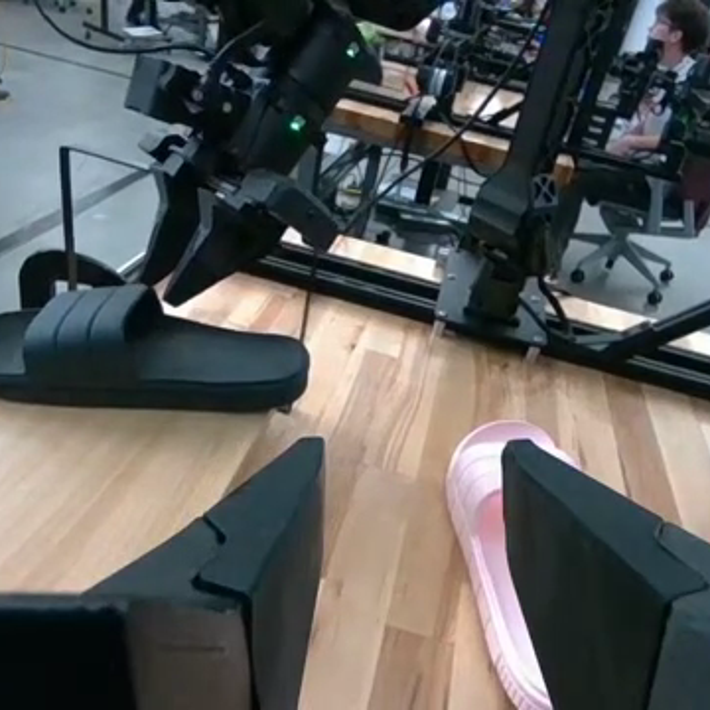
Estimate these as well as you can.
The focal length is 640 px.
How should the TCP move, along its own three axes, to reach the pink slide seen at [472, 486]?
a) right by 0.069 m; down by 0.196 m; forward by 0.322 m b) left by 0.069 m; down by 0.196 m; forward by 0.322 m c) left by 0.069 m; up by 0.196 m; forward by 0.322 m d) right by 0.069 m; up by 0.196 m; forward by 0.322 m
a
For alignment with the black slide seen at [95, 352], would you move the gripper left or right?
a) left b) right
a
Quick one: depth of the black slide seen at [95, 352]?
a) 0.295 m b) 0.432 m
b
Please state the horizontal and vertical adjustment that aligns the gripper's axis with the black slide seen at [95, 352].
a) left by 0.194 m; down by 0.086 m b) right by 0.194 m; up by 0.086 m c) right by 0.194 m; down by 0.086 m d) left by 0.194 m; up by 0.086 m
a
